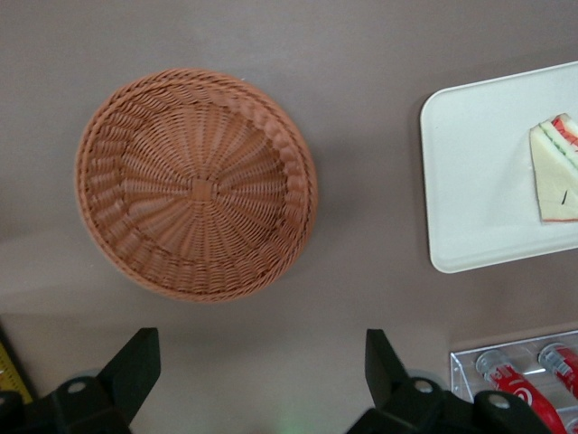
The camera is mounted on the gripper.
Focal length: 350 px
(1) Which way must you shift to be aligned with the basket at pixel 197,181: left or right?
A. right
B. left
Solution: B.
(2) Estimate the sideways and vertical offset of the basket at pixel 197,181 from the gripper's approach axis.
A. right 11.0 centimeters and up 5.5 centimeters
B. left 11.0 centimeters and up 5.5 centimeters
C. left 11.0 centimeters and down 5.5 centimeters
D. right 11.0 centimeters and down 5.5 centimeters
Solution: B.
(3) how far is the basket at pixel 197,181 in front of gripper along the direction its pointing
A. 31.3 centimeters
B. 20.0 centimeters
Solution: A.
